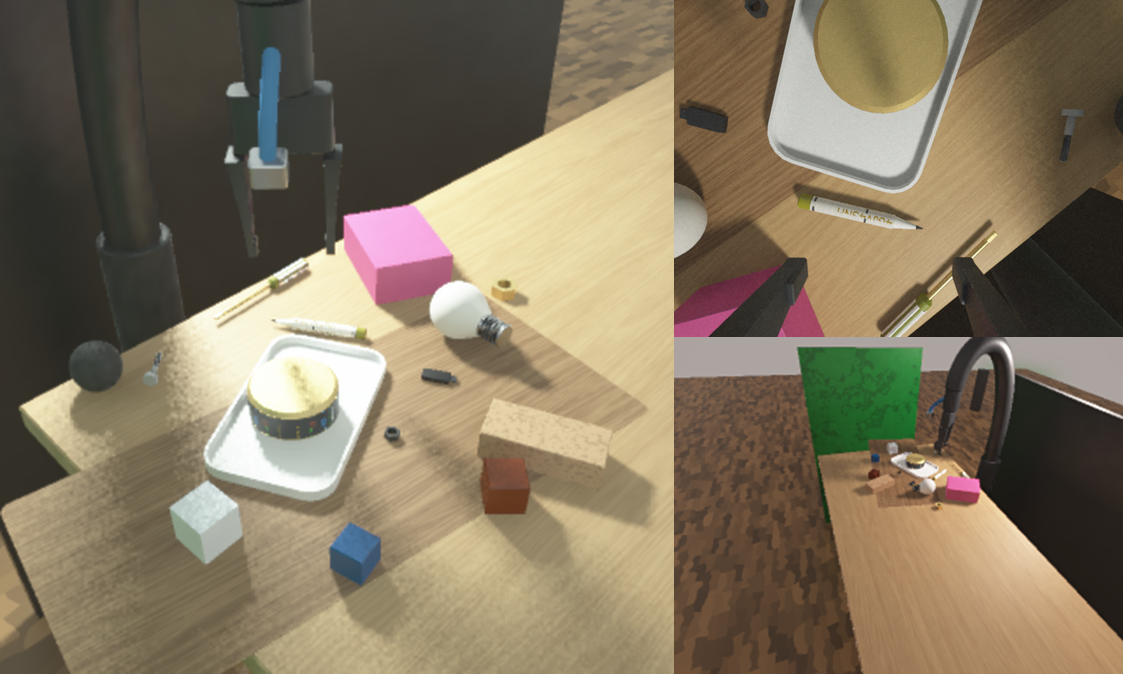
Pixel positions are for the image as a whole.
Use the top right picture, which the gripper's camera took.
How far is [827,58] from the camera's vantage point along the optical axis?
170 mm

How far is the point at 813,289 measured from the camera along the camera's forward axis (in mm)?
248

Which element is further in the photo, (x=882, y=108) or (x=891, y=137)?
(x=891, y=137)

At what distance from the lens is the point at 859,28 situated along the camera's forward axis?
0.547 ft

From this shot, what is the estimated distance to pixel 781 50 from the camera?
8.07 inches

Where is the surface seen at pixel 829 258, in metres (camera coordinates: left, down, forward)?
(0.061, 0.079, 0.242)

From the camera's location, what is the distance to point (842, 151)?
0.218 metres

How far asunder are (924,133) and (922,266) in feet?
0.387

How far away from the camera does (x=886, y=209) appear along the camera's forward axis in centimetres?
23.2

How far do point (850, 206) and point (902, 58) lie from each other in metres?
0.120

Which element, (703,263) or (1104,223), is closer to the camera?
(703,263)

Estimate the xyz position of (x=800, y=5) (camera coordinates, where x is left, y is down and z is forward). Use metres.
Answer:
(0.068, -0.113, 0.190)

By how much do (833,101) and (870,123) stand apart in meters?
0.032

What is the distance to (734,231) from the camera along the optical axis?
236mm

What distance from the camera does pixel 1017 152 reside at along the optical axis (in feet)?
0.728

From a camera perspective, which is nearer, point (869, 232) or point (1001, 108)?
point (1001, 108)

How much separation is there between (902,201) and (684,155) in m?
0.180
